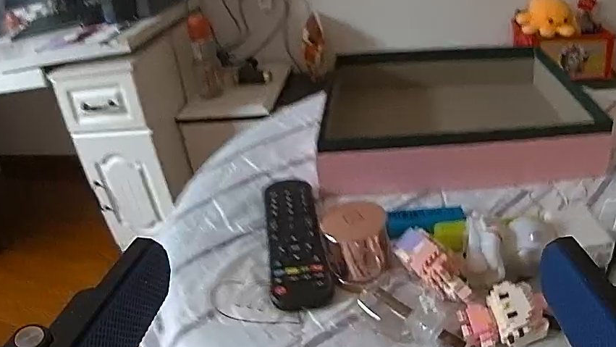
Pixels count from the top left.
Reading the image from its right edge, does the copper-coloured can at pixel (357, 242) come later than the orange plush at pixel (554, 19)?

yes

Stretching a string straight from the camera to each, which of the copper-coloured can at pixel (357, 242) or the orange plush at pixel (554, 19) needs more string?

the orange plush

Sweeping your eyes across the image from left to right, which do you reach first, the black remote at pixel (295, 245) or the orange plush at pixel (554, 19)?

the black remote

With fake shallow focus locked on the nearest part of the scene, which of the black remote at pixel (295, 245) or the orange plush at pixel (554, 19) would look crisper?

the black remote

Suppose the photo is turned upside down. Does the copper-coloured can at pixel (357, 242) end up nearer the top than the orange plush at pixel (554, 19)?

yes

